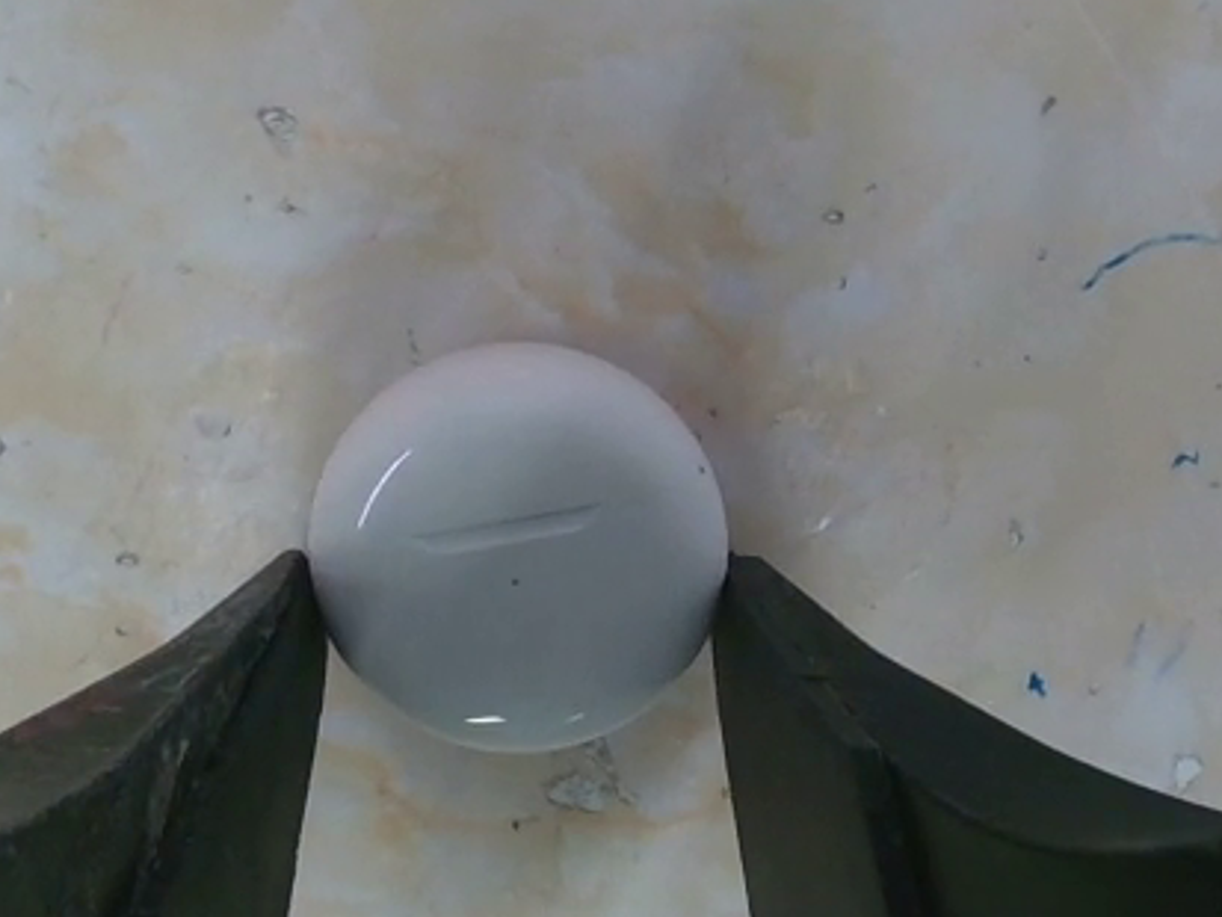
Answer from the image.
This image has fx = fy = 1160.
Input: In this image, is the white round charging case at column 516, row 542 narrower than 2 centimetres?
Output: Nope.
